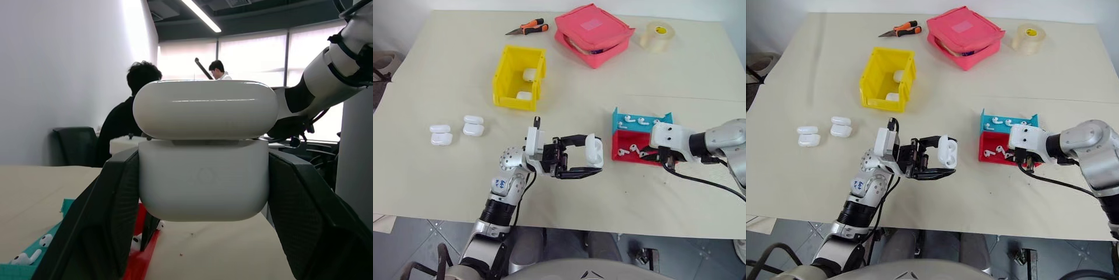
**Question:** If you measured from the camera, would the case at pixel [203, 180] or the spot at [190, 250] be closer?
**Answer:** the case at pixel [203, 180]

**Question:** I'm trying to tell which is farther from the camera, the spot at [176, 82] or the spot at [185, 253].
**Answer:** the spot at [185, 253]

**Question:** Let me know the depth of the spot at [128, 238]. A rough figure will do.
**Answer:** 75 mm

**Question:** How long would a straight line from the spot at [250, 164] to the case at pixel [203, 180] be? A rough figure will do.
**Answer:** 18 mm

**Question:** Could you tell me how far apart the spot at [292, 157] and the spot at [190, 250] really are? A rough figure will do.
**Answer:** 260 mm

